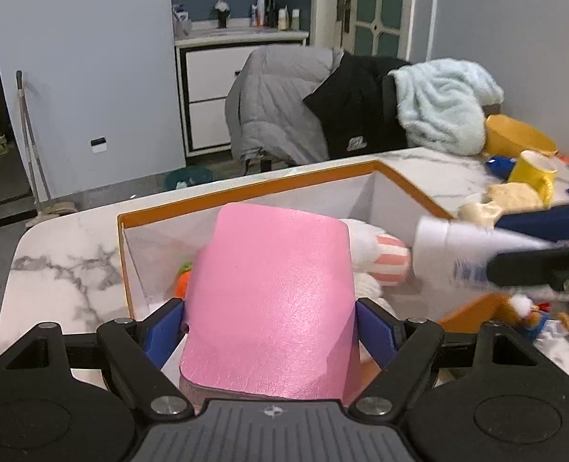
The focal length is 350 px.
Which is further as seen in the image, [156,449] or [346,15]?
[346,15]

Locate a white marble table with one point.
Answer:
[62,263]

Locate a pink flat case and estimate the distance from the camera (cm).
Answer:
(273, 296), 13.6 cm

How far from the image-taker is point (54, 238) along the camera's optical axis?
43.7cm

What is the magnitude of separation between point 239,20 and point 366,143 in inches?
68.53

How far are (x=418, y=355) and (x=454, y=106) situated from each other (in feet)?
2.502

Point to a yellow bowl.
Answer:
(516, 137)

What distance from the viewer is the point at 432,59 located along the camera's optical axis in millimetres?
1122

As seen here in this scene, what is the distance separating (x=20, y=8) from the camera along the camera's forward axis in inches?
39.88

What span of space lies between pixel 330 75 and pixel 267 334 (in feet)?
2.870

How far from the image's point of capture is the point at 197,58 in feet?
5.394

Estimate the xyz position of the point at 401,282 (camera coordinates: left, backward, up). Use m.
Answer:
(-0.122, -0.351, -0.054)

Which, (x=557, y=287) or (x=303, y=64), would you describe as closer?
(x=557, y=287)

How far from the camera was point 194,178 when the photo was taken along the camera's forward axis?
73.47 inches

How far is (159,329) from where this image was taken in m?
0.109

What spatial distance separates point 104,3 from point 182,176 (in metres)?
1.041

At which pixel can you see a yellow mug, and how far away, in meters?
(533, 174), 0.499 meters

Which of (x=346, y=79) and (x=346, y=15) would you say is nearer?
(x=346, y=79)

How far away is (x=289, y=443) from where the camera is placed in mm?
51

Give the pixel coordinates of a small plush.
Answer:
(521,312)

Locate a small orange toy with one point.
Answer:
(184, 277)

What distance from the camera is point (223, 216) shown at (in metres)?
0.165

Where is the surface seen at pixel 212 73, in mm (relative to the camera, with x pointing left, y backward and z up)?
(384, -1731, 851)
